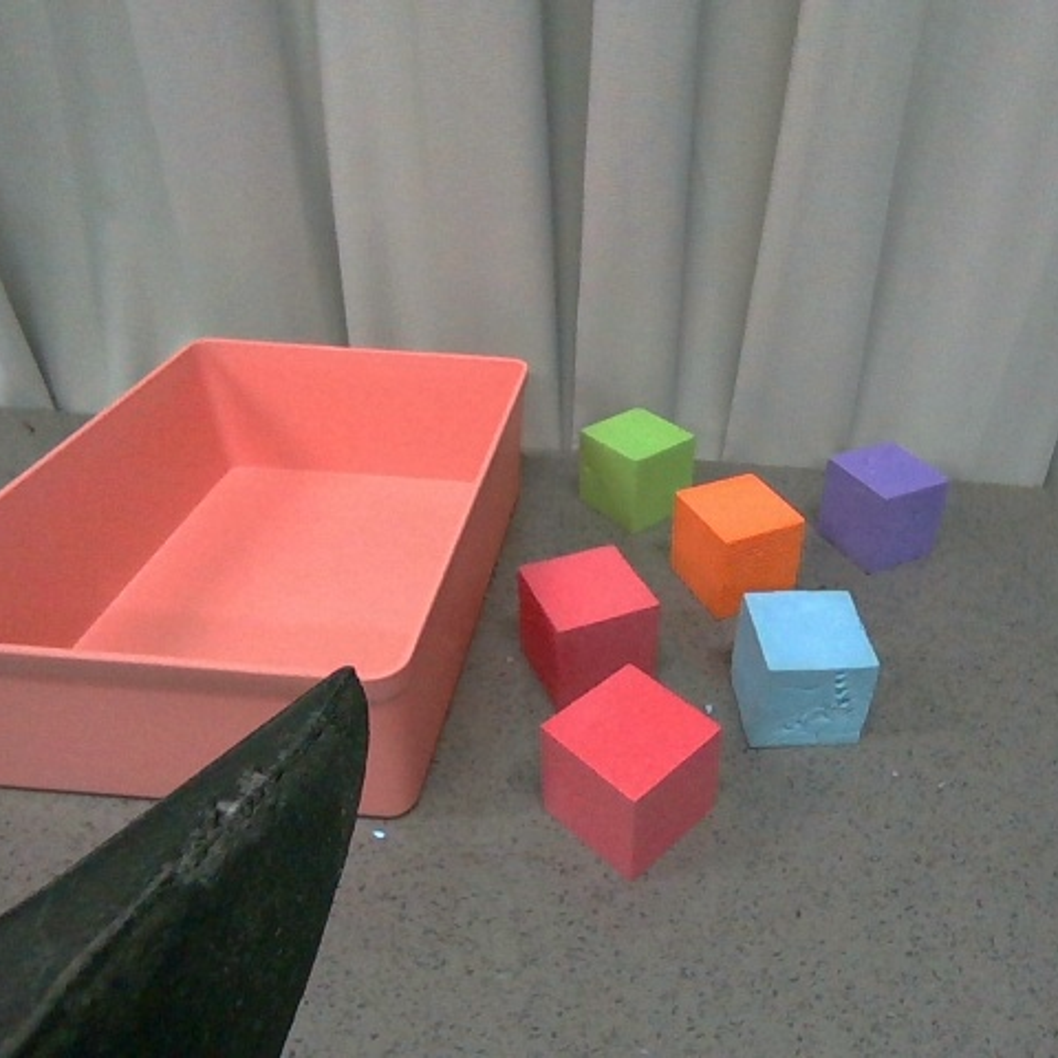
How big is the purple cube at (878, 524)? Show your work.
Physical size ≈ 9.2 cm
Endpoints: (871, 572), (892, 446)
Size in the image = sqrt((892 - 871)^2 + (572 - 446)^2) = 128 px
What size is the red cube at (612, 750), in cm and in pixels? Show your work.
Physical size ≈ 8.0 cm
Endpoints: (565, 709), (695, 821)
Size in the image = sqrt((695 - 565)^2 + (821 - 709)^2) = 172 px
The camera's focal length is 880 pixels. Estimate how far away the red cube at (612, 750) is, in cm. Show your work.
Depth = focal length * physical size / size in the image = 880 * 8.0 / 172 = 40.9 cm
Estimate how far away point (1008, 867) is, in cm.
40.8
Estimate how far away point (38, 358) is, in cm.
73.1
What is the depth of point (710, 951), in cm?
36.5
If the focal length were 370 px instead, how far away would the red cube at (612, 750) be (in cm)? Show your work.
Depth = focal length * physical size / size in the image = 370 * 8.0 / 172 = 17.2 cm
